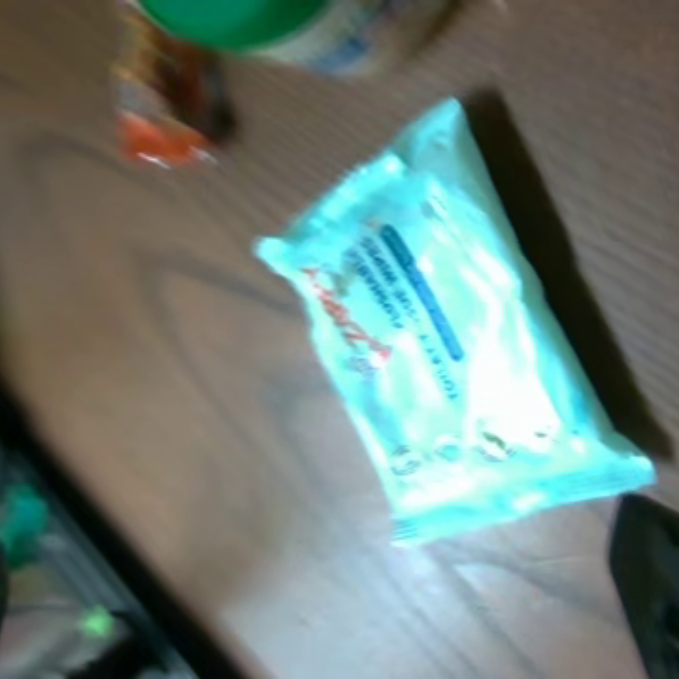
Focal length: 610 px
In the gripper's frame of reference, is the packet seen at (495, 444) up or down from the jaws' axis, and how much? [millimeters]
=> down: 39 mm
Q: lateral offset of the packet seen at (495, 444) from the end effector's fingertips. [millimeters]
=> right: 64 mm
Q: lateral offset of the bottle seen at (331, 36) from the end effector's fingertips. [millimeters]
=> right: 11 mm
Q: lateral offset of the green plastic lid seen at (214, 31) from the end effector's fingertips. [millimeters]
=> left: 21 mm
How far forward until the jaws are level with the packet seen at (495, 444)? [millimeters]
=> roughly 90 mm
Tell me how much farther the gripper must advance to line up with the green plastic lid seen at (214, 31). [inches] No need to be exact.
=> roughly 4 in
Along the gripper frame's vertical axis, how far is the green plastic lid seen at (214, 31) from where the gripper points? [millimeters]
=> up: 78 mm
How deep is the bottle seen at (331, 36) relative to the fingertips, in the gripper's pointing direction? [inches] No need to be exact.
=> roughly 5 in
